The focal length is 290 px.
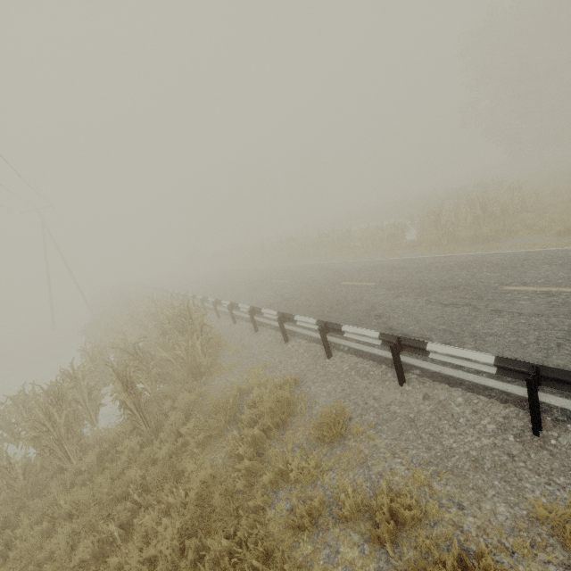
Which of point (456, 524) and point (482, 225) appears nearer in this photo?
point (456, 524)

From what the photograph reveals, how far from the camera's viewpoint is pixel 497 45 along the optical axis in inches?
1138

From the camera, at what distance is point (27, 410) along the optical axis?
8023mm

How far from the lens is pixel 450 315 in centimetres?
686

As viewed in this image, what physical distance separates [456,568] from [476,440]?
1795 mm

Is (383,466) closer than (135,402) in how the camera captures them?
Yes

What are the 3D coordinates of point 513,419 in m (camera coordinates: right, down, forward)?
(3.22, 1.89, 4.03)

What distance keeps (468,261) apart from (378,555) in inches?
379

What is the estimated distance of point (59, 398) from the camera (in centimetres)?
669

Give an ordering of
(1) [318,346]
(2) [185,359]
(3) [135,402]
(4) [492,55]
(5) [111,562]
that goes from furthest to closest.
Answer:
(4) [492,55] → (2) [185,359] → (1) [318,346] → (3) [135,402] → (5) [111,562]

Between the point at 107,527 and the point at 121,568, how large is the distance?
0.65 meters

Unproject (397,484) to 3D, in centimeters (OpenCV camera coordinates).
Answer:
(145, 257, 370)

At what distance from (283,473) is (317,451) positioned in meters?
0.63

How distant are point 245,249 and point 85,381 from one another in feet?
85.6

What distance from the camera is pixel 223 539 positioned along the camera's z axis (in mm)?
3465

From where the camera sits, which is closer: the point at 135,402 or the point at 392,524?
the point at 392,524

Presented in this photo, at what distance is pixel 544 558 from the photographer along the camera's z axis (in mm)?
2637

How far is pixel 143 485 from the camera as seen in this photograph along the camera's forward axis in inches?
200

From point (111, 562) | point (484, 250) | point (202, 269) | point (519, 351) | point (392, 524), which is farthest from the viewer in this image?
point (202, 269)

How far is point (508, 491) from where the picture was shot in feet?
10.6

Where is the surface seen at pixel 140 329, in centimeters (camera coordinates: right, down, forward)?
(-652, 199, 1284)
